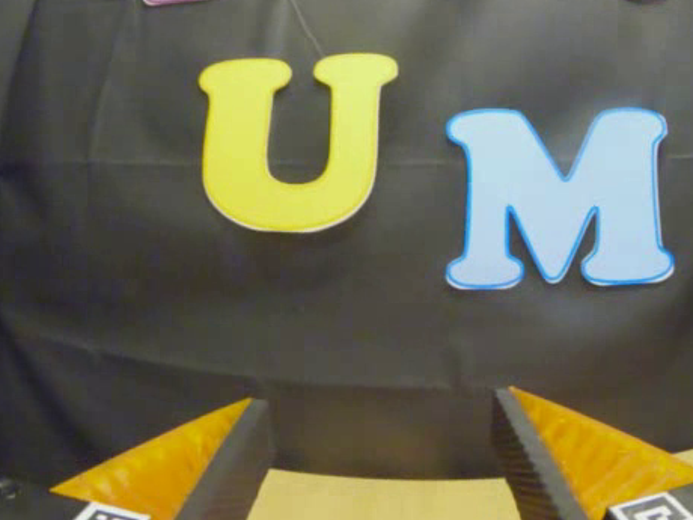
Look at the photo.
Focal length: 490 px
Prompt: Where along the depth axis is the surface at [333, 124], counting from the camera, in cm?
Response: 85.0

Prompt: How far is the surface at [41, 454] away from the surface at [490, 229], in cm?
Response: 115.1

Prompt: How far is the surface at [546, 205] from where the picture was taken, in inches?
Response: 31.0

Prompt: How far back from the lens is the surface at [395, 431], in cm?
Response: 79.1

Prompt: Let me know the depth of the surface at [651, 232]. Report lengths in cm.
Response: 73.8

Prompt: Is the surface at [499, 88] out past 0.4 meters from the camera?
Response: yes

